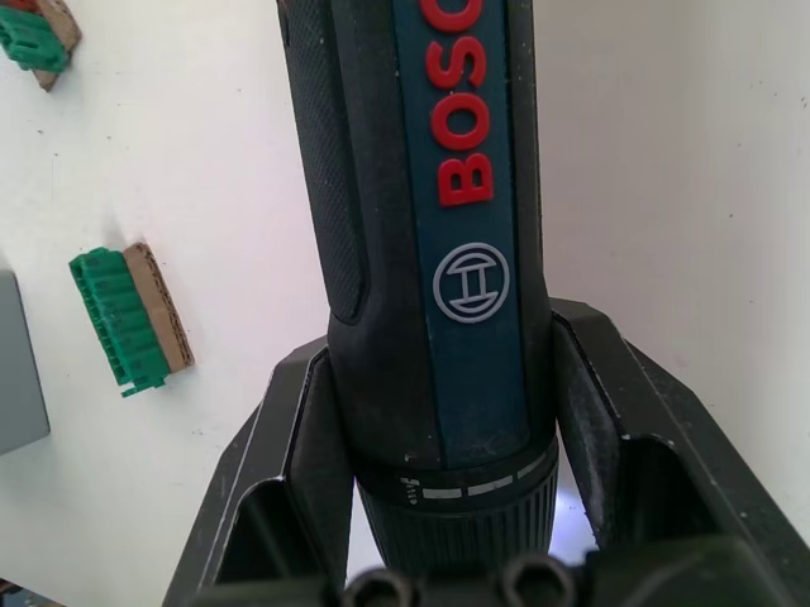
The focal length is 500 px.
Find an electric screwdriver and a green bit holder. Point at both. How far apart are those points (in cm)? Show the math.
Electric screwdriver: pixel (414, 94), depth: about 6.1 cm
Green bit holder: pixel (103, 277), depth: about 16.2 cm
Difference across the image: about 10.3 cm
Depth difference = 16.2 - 6.1 = 10.1 cm
Distance = sqrt(difference across the image^2 + depth difference^2) = sqrt(10.3^2 + 10.1^2) = 14.4 cm
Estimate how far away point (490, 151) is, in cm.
6.5
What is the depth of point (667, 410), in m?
0.063
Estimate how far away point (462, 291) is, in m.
0.068
